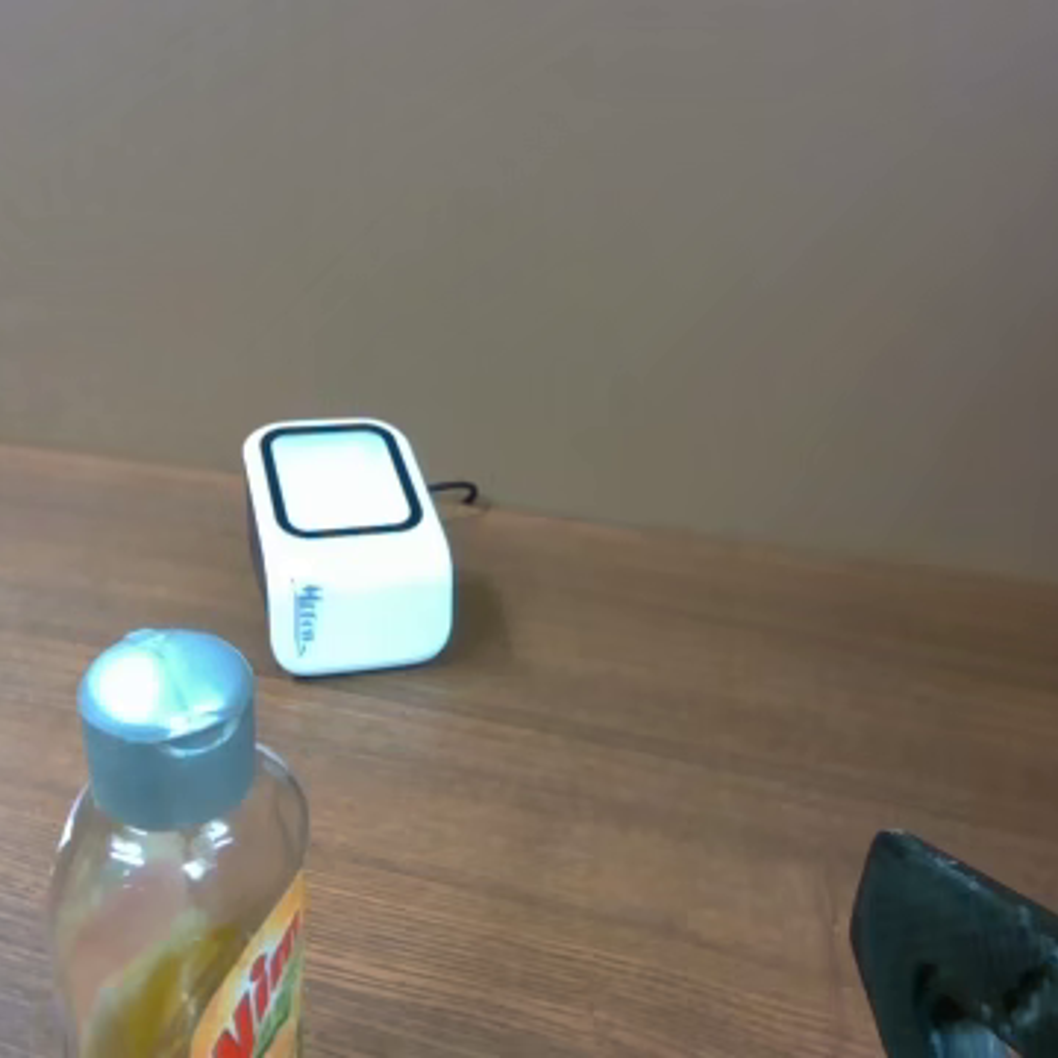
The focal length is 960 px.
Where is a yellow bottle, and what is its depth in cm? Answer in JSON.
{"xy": [180, 894], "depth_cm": 17.5}
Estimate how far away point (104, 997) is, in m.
0.18
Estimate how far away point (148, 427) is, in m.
0.69
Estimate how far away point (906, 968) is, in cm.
8.5
